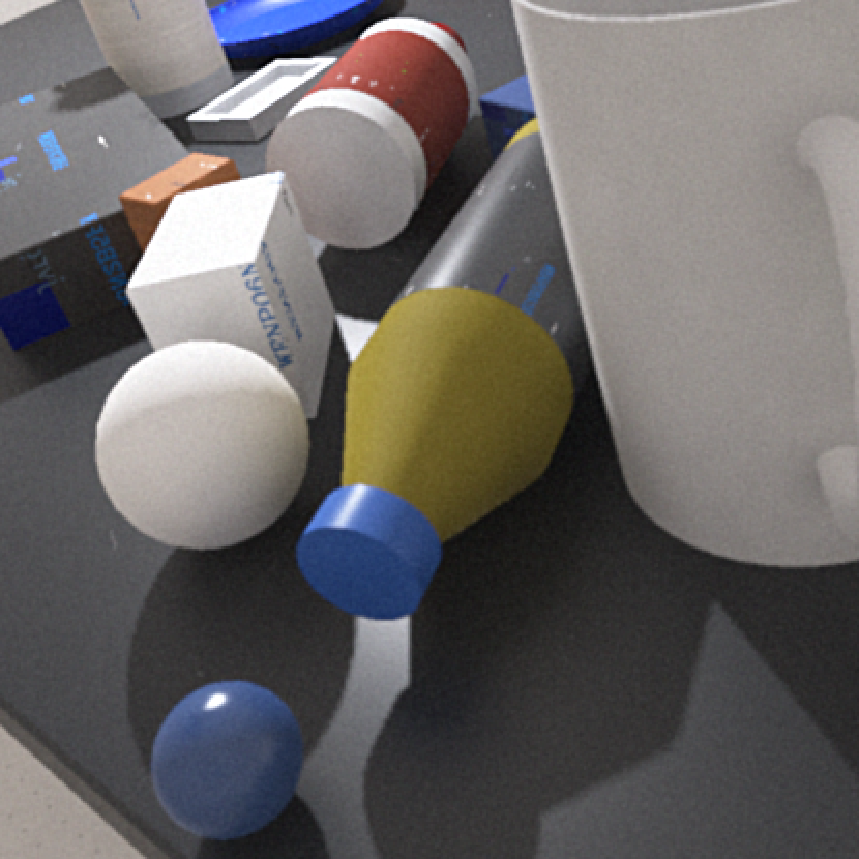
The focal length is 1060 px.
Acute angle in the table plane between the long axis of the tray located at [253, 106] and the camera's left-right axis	58°
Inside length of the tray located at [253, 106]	72mm
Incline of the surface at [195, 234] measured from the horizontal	0°
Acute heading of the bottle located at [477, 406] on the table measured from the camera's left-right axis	68°
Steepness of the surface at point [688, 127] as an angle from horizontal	90°
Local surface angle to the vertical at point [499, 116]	0°
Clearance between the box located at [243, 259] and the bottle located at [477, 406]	39mm
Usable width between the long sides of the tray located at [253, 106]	37mm
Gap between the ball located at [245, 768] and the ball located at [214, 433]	54mm
